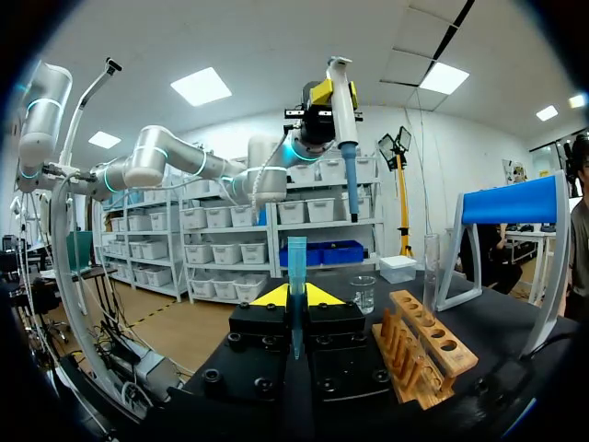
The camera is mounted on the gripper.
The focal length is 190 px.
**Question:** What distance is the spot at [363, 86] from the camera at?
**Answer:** I'd say 2.0 m.

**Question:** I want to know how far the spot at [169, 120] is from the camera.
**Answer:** Around 2.3 m.

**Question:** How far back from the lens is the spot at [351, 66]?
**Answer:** 1.6 m or so.

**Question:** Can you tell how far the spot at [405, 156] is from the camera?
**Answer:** Around 2.4 m.

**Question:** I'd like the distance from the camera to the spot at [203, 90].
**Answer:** It's about 1.8 m away.

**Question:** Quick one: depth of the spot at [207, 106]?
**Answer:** Close to 2.2 m.

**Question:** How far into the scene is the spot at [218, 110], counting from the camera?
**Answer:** I'd estimate 2.3 m.

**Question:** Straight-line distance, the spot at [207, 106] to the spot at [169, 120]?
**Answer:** Somewhere around 0.7 m.

